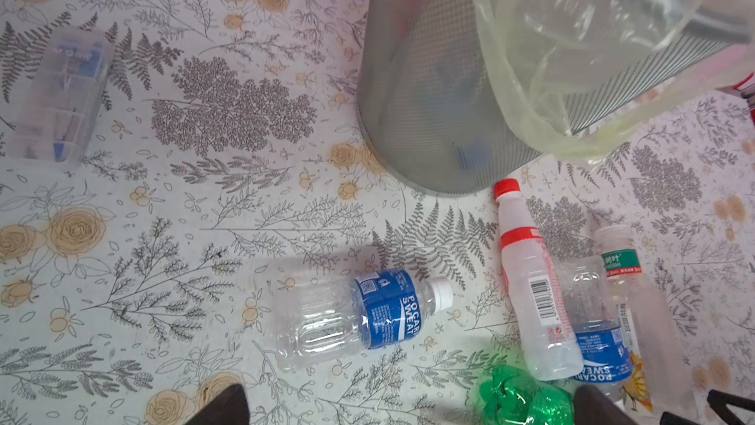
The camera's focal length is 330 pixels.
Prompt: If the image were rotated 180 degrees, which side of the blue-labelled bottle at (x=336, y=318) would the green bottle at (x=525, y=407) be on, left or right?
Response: Left.

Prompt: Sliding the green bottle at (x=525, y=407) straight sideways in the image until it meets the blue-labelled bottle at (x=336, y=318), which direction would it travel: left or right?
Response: Left.

